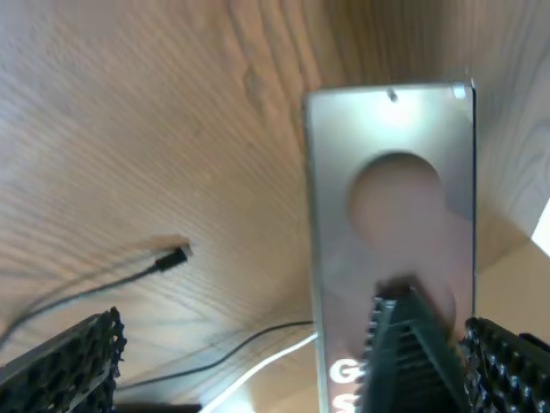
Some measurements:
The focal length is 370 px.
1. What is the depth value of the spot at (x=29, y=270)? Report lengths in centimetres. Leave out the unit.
25.6
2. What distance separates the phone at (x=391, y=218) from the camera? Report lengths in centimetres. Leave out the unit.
15.6
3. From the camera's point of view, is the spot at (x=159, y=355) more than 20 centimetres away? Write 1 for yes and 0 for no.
1
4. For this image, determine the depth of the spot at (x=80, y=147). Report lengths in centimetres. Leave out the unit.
20.5
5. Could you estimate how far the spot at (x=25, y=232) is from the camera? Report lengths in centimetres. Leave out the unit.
23.2
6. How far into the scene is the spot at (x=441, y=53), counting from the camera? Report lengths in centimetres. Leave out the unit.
26.3
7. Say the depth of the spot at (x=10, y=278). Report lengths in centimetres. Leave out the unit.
25.4
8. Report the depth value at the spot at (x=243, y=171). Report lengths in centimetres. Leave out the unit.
27.1
